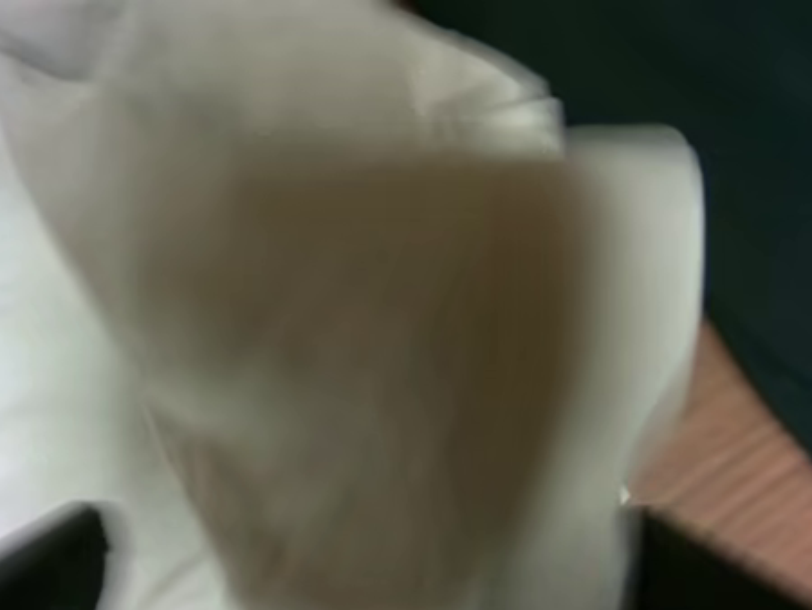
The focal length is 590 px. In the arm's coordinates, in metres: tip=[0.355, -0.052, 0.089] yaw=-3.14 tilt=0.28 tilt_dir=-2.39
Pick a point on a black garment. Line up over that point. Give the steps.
Black garment: pixel (794, 83)
Where the gripper would land: (303, 361)
Offset right in the image ≈ 0.158 m
Offset up in the image ≈ 0.088 m
Image right, in the arm's axes = (cos(yaw), sin(yaw)) = (cos(-3.14), sin(-3.14)) = (-1.000, -0.002)
Image up, in the arm's axes = (-sin(yaw), cos(yaw)) = (0.002, -1.000)
Move = offset right × image right + offset up × image up = 0.158 × (-1.000, -0.002) + 0.088 × (0.002, -1.000) = (-0.158, -0.088) m
Goal = tip + move = (0.355, -0.052) + (-0.158, -0.088) = (0.197, -0.140) m
Distance to move = √((-0.158)² + (-0.088)²) = 0.181 m
Lined up to begin with (within 0.02 m)? 0.181 ≥ 0.02, so no
